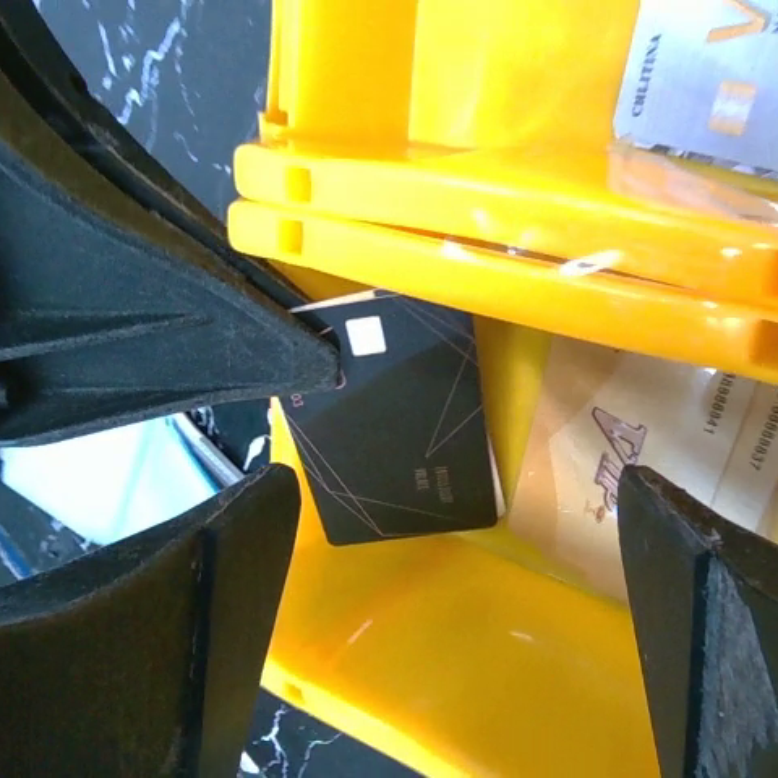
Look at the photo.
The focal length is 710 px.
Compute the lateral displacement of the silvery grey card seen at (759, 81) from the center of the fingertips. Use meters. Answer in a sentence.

With respect to the gripper tips, the lateral displacement of the silvery grey card seen at (759, 81) is 0.068 meters to the right.

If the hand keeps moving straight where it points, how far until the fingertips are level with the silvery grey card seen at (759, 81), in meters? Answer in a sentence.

The remaining forward travel before the fingers are even with the silvery grey card seen at (759, 81) is 0.069 meters.

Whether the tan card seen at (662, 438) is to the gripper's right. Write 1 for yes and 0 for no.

1

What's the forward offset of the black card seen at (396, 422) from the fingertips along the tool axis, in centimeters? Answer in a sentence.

In the gripper's forward direction, the gap from the tips to the black card seen at (396, 422) measures 3.6 centimeters.

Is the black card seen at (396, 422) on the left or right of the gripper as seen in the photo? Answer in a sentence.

To line up with the black card seen at (396, 422), the gripper must shift left.

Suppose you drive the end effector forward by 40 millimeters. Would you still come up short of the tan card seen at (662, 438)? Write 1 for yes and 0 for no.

0

